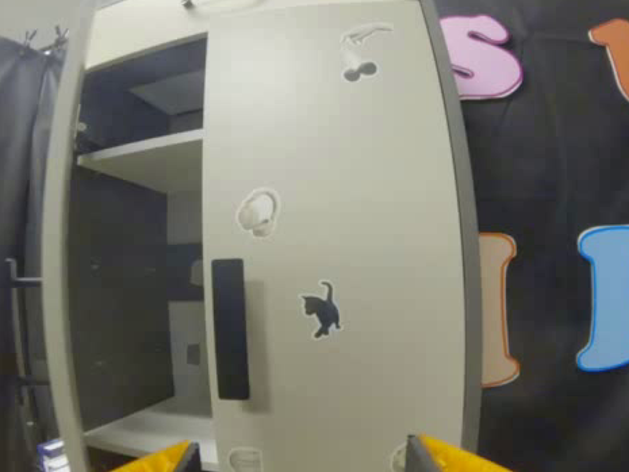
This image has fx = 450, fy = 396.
What's the distance to point [524, 38] from the camera position in centimeters? -> Roughly 74.0 centimeters.
Tell me how far it is between point [4, 441] and point [516, 84]. Use centimeters. -> Roughly 139.5 centimeters.
closer to camera: point [488, 451] or point [22, 321]? -> Point [488, 451].
